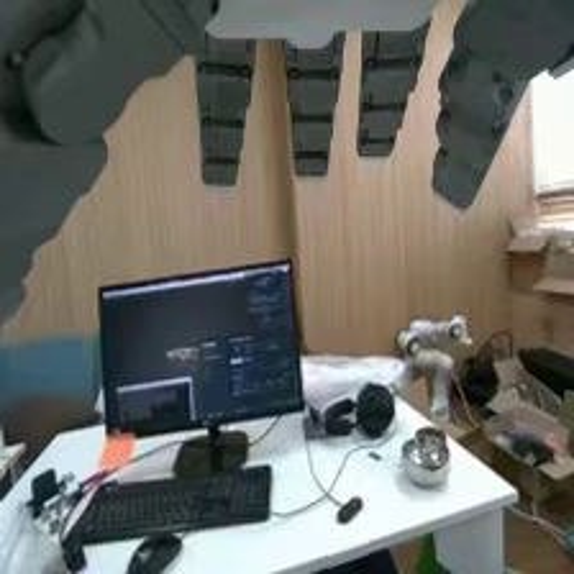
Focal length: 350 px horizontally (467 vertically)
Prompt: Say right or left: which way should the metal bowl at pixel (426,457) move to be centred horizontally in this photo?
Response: Left

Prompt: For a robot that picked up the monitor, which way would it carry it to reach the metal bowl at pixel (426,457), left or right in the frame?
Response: Right

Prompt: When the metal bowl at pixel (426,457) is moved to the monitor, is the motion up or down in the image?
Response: Up

